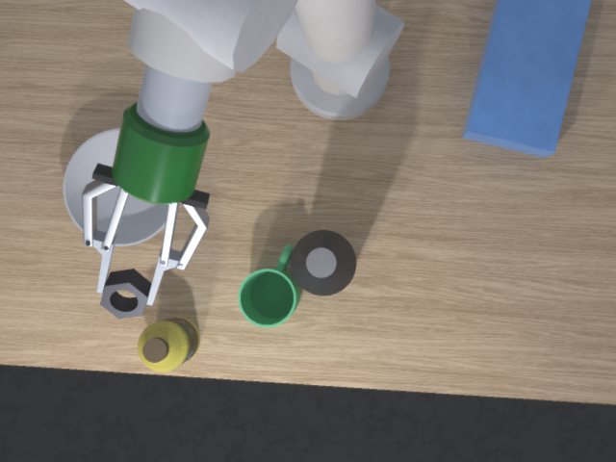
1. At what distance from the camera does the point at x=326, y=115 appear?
about 1.009 m
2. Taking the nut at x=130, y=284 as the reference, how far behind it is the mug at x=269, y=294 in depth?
about 0.387 m
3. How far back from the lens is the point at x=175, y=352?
about 0.927 m
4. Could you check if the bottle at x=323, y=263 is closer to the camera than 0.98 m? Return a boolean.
true
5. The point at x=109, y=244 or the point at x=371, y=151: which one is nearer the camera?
the point at x=109, y=244
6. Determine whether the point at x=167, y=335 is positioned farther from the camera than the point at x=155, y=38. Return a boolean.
true
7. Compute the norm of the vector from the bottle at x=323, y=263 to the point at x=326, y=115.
about 0.338 m
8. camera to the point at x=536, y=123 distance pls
about 0.979 m
